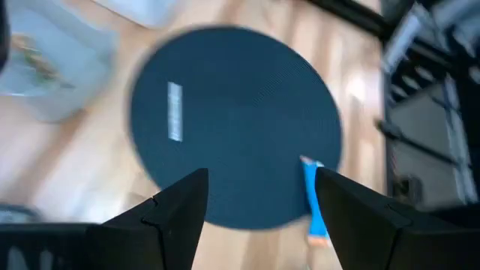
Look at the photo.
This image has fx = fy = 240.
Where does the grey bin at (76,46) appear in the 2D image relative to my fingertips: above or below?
above
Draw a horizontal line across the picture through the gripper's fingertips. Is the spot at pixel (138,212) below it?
yes
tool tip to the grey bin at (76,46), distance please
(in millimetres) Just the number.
401
